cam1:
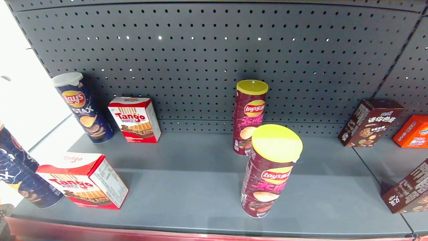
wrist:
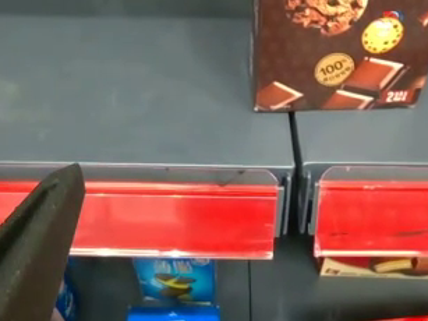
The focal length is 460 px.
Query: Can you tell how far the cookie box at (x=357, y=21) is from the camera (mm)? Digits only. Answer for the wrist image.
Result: 213
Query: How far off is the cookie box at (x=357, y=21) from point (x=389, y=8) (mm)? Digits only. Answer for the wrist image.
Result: 15
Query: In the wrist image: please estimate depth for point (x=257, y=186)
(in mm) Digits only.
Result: 219
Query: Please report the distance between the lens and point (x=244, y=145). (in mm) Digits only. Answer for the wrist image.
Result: 235
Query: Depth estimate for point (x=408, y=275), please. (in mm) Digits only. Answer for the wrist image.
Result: 622
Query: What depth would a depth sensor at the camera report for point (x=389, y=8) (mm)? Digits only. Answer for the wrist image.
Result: 209
